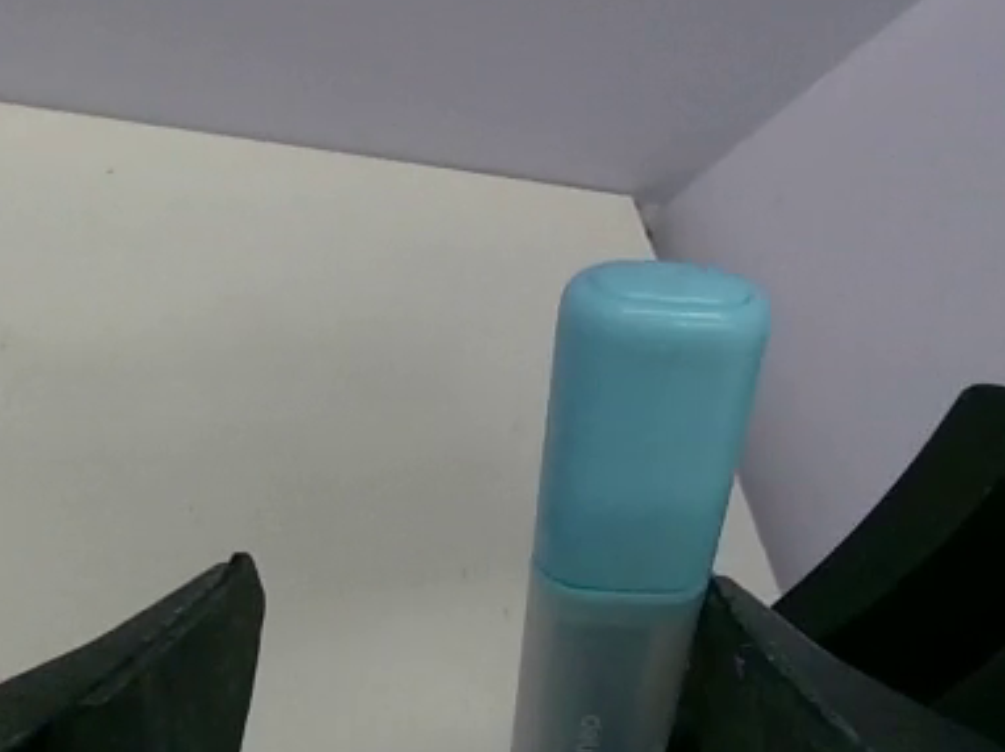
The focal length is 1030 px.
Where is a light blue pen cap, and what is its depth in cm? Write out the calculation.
Location: (656, 424)
Edges: (634, 589), (669, 264)
Size in pixels = √((669 − 634)² + (589 − 264)²) = 327 px
Physical size ≈ 4.1 cm
Distance from the camera = focal length × physical size / size in pixels = 1030 × 4.1 / 327 = 12.9 cm
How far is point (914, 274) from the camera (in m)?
0.754
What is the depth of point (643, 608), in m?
0.134
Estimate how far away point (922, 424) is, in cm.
75.8
